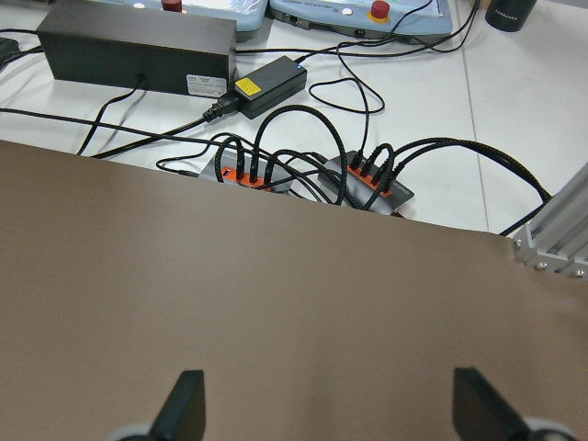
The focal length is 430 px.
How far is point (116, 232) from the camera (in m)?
0.343
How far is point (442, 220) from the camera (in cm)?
48.2
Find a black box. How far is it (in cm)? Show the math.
Location: (98, 43)
Endpoints: (39, 35), (234, 59)
Apparent size = √((234 − 39)² + (59 − 35)²) = 196 px
Actual size ≈ 22.0 cm
Distance = focal length × actual size ÷ apparent size = 430 × 22.0 ÷ 196 = 48.3 cm
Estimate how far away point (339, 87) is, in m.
0.601
